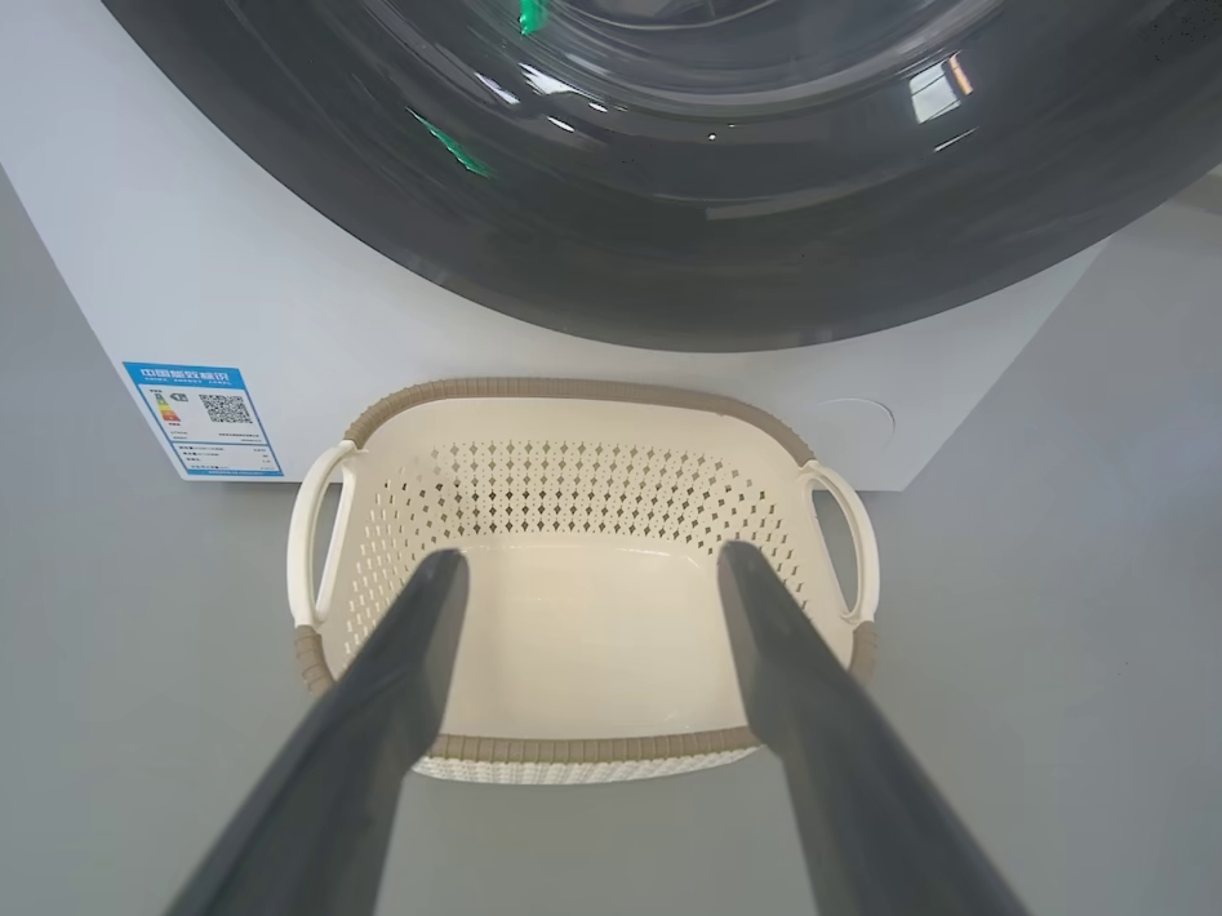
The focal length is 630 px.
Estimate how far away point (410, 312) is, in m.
0.341
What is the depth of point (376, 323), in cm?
34.4
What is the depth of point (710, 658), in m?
0.428
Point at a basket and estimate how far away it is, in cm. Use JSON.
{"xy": [586, 481], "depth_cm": 44.0}
